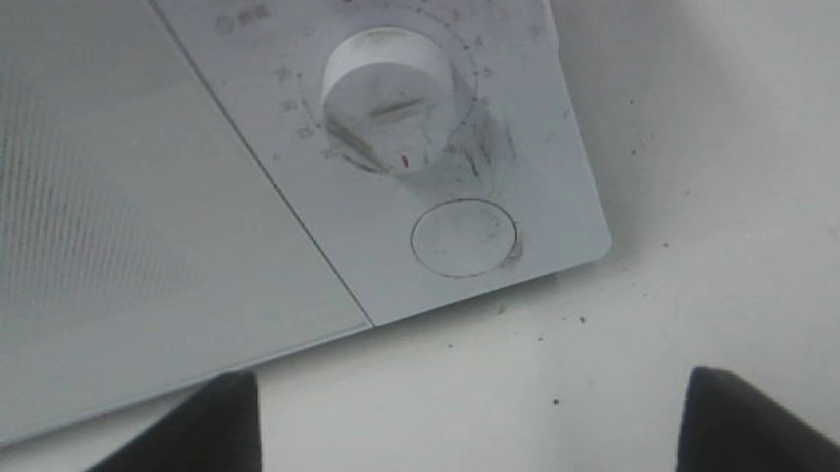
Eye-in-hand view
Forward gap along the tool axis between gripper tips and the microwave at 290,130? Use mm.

Around 117 mm to go.

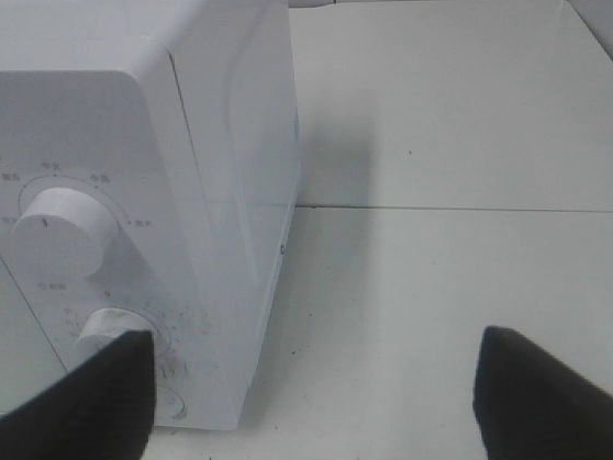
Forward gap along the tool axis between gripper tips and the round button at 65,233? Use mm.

Around 111 mm to go.

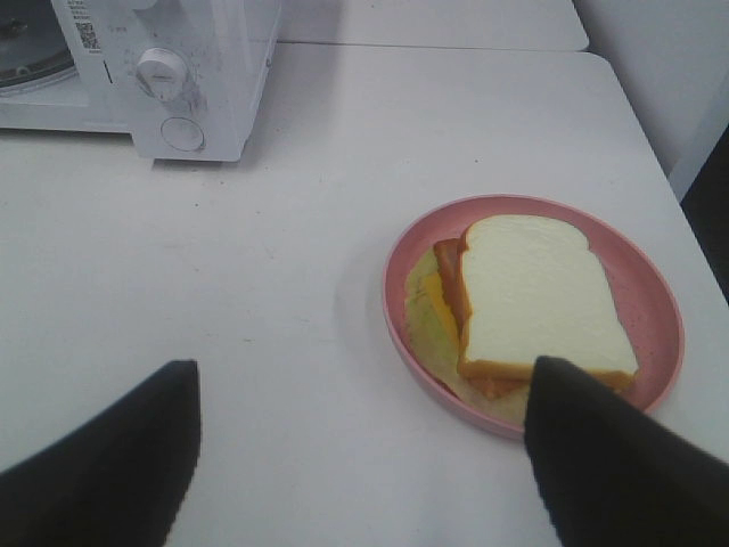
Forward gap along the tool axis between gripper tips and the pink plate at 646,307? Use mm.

Around 272 mm to go.

